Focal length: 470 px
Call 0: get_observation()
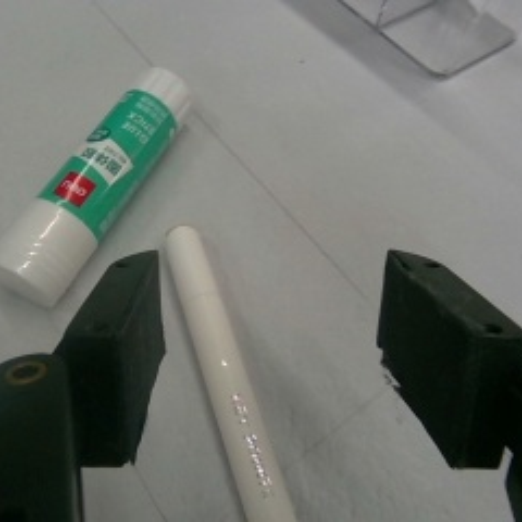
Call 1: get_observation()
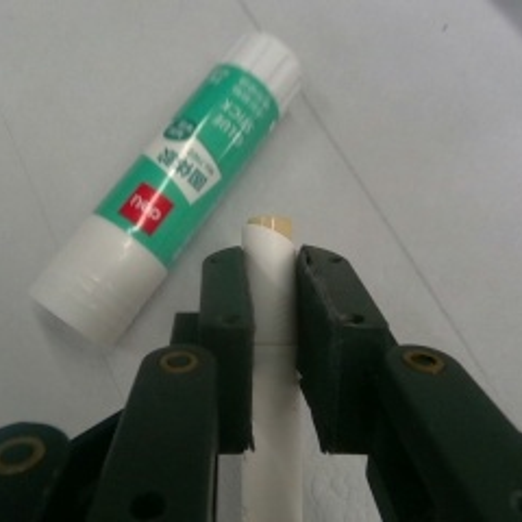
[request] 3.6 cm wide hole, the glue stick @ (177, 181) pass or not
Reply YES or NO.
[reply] YES
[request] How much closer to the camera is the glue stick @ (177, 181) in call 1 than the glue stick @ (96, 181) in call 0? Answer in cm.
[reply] 3.6
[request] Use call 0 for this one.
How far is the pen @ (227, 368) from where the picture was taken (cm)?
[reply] 13.9
